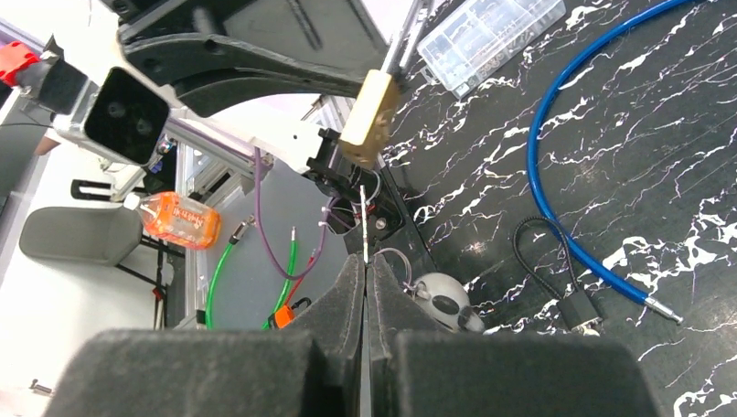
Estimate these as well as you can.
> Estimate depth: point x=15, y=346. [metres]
Point x=15, y=346 sits about 1.88 m away.
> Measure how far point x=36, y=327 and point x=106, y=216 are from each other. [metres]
It's about 0.75 m.
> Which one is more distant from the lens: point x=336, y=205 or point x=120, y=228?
point x=120, y=228
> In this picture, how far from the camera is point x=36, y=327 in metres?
1.98 m, roughly.
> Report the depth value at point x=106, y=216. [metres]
Estimated at 2.49 m.
